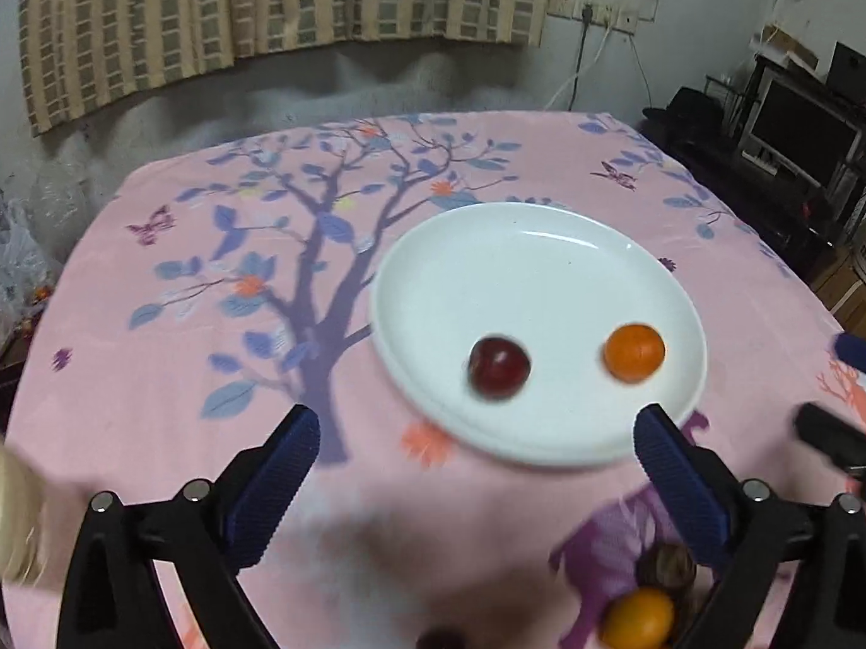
Prompt: Report the depth value at the dark red plum. A rough figure will do.
Response: approx. 226 mm

Prompt: In this image, which is closer: the TV stand or the orange mandarin?
Response: the orange mandarin

Prompt: What does the dark red plum measure across? A rough figure will do.
Response: approx. 37 mm

Prompt: Which is nearer in depth, the brown fruit or the white plate?
Response: the brown fruit

